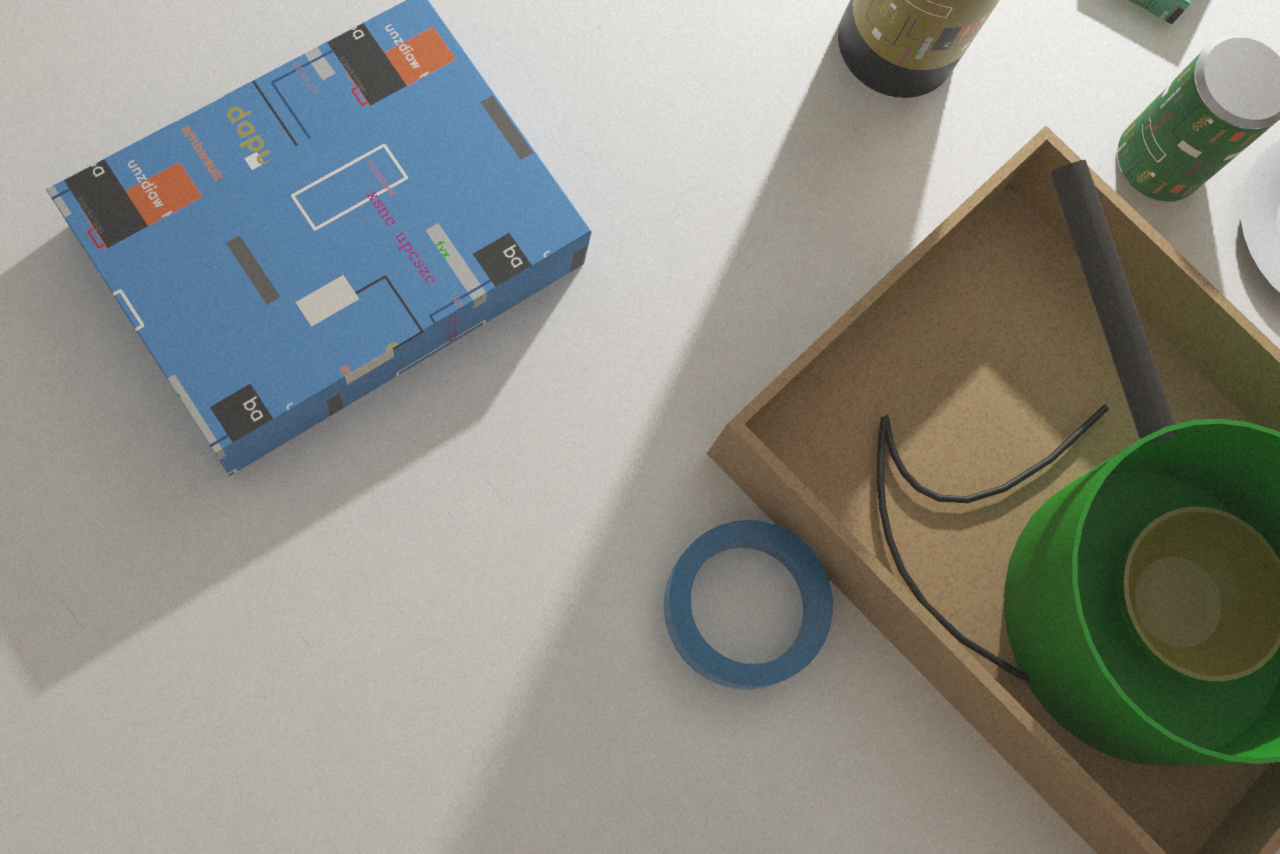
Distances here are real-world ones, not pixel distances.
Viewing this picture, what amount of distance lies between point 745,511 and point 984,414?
177mm

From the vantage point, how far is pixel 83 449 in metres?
0.90

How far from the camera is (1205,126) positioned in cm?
93.8

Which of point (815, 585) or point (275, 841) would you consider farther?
point (815, 585)

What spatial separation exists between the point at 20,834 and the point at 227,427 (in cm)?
25.9

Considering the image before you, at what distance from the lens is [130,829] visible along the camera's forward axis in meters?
0.84

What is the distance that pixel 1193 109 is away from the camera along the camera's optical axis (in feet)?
3.08

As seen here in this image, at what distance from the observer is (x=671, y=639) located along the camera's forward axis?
2.987 ft

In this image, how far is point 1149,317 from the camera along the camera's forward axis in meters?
1.00

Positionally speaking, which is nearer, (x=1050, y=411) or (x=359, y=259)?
(x=359, y=259)

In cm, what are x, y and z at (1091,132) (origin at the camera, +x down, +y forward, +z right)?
(-21.1, 104.5, 32.3)

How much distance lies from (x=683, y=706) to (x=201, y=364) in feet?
1.17

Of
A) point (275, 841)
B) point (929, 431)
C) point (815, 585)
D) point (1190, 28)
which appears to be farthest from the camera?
point (1190, 28)

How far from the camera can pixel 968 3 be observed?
0.92m

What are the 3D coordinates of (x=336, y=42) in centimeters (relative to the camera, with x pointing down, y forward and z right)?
(-24.4, 92.7, -19.2)

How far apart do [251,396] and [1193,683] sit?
2.027 feet

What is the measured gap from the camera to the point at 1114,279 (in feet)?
2.84
